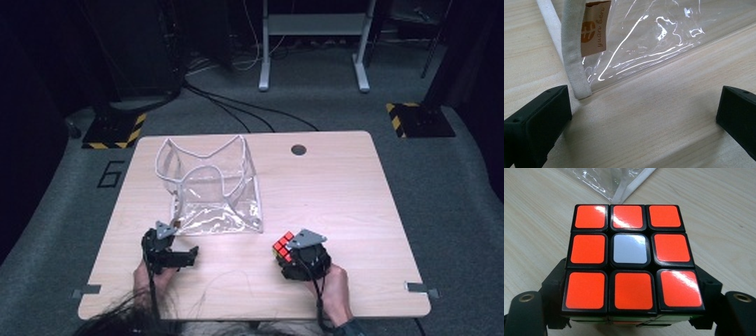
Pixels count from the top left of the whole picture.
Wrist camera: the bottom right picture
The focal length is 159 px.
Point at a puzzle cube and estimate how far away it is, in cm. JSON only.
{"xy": [630, 257], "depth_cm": 6.9}
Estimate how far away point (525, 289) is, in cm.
13.2
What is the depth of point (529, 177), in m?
0.200
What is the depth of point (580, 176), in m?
0.208
